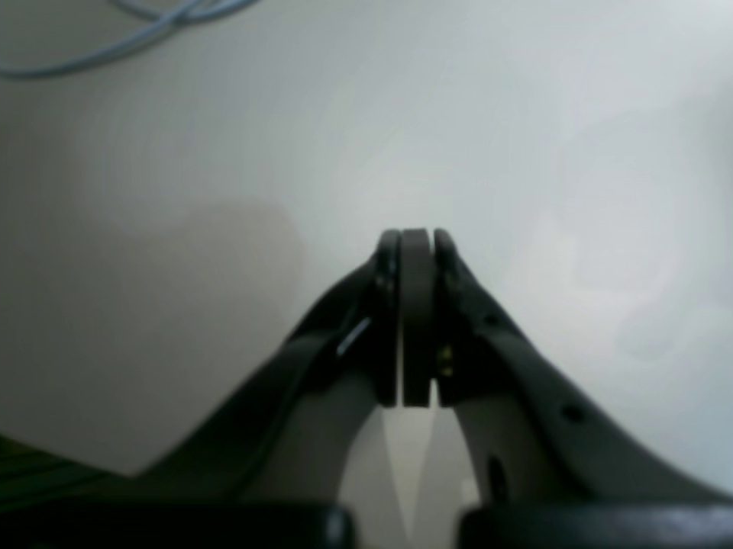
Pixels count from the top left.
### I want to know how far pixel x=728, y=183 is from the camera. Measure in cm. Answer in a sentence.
The range from the camera to pixel x=728, y=183 is 15.2 centimeters.

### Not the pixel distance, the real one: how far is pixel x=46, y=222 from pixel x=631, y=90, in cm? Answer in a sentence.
The distance from pixel x=46, y=222 to pixel x=631, y=90 is 30.0 centimeters.

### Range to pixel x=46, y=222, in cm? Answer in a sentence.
In camera coordinates, pixel x=46, y=222 has a depth of 24.1 centimeters.

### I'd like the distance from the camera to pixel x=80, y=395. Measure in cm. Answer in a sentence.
The depth of pixel x=80, y=395 is 20.8 centimeters.

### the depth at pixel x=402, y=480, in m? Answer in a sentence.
The distance between the lens and pixel x=402, y=480 is 0.160 meters.

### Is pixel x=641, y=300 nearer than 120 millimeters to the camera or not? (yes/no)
no

